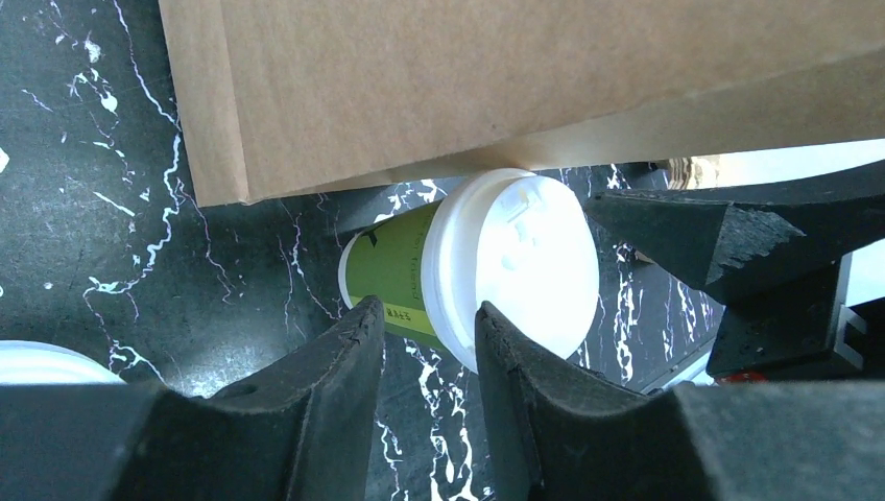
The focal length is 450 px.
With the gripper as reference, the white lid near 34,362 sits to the left.
